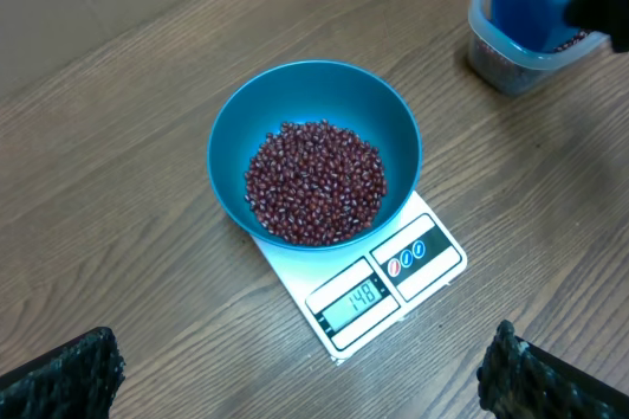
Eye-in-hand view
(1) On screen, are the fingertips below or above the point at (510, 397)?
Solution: The fingertips appear above the point at (510, 397) in the picture.
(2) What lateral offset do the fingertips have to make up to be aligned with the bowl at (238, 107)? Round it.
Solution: Best guess: 2 in to the left.
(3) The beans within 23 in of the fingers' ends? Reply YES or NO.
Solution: YES
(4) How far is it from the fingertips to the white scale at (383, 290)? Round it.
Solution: Around 10 in, I'd say.
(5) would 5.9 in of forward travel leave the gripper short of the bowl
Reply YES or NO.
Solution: YES
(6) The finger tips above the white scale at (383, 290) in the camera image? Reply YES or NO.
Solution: NO.
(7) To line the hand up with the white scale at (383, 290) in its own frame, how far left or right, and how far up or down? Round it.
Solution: You'd move 3 in to the right and 5 in down.
